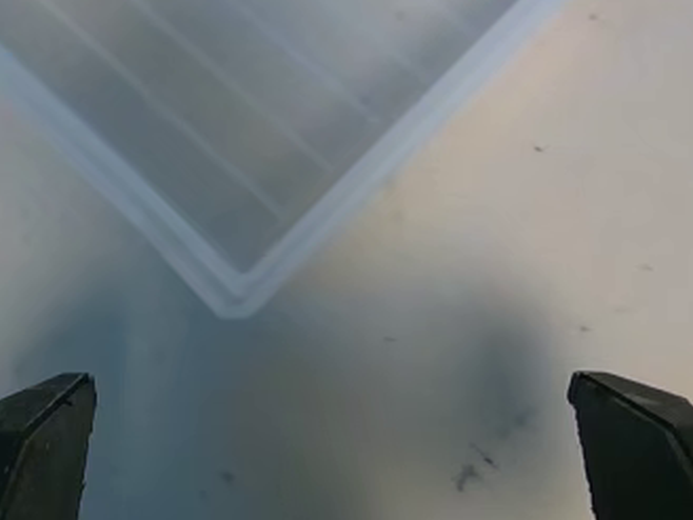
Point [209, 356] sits 0.146 m from the camera.
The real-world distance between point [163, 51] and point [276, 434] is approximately 0.078 m.
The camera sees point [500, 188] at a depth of 0.156 m.
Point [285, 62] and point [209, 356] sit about 0.059 m from each other.
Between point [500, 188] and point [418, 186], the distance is 0.015 m.
